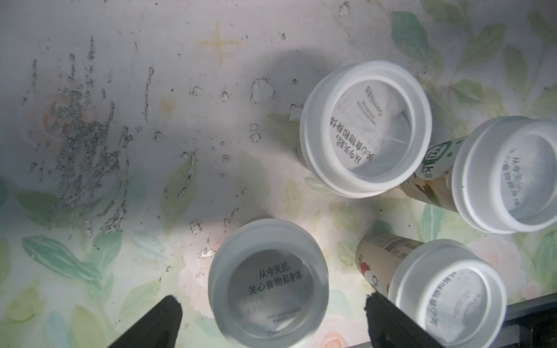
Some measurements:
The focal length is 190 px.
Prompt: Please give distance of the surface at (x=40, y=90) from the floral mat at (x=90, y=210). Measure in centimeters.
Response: 9.0

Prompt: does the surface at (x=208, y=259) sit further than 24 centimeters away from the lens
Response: no

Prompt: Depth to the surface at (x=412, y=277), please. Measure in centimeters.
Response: 12.8

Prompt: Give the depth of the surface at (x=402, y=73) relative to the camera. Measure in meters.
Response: 0.104

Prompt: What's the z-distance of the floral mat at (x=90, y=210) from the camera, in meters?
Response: 0.158

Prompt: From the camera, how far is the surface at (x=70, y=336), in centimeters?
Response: 16.6

